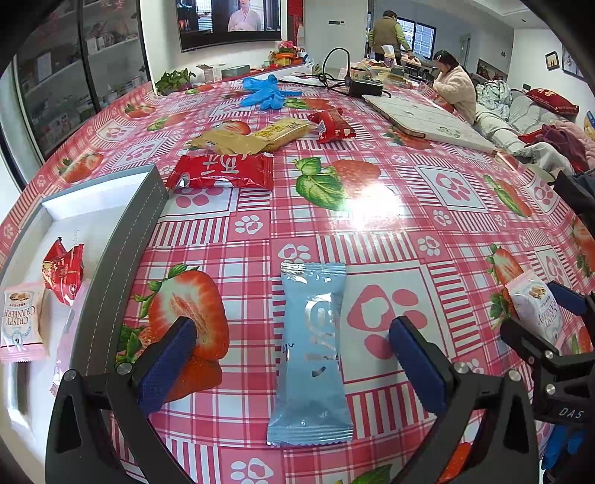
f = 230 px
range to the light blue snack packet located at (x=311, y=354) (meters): 0.096
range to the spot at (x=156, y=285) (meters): 0.126
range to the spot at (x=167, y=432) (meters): 0.075
